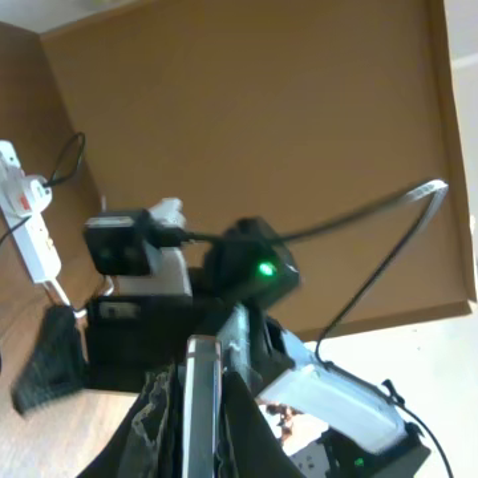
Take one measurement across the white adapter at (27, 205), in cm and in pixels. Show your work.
True size ≈ 20.3 cm
Opposite edges: (0, 141), (56, 274)
Size in the image = √((56 − 0)² + (274 − 141)²) = 144 px
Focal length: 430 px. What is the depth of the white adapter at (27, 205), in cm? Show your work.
Distance = focal length × true size / size in the image = 430 × 20.3 / 144 = 60.6 cm
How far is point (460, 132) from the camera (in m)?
0.860
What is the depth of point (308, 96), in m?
0.894
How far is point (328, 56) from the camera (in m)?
0.869
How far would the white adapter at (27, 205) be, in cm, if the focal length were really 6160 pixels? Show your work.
Distance = focal length × true size / size in the image = 6160 × 20.3 / 144 = 868.4 cm
